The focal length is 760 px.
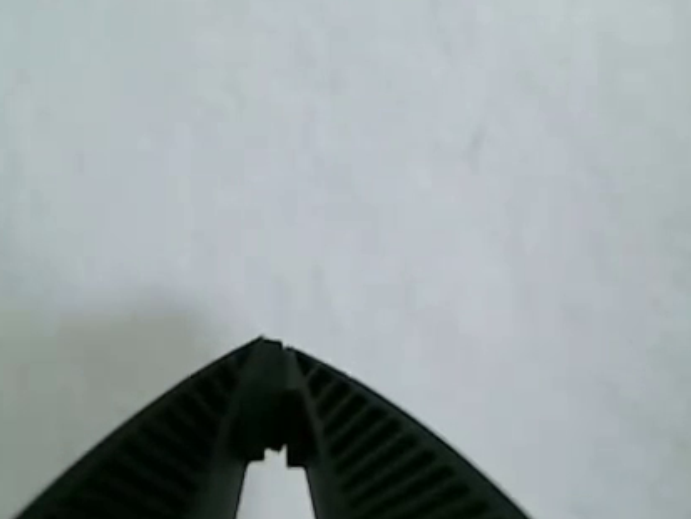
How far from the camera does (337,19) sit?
6.94 inches

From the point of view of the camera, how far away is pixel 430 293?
16.9cm

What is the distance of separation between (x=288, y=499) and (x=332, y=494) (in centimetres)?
5.4

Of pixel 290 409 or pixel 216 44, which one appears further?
pixel 216 44

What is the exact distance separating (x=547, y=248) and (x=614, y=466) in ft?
0.160

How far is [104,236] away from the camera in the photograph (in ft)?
0.514

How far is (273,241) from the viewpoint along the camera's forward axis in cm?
16.5

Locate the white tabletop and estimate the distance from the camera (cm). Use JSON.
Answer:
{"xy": [325, 107], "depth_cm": 17.2}

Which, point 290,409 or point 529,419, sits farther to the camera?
point 529,419

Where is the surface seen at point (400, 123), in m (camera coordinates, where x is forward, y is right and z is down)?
(0.174, 0.013, -0.031)

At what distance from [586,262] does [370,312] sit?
0.167ft

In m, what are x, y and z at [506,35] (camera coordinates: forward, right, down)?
(0.181, 0.038, -0.053)

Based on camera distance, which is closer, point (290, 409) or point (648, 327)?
point (290, 409)

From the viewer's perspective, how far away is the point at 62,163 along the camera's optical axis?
15.8 centimetres

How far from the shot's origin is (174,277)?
0.519 feet

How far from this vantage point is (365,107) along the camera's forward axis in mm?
174

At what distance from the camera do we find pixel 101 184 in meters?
0.159

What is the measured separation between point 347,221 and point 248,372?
0.057m
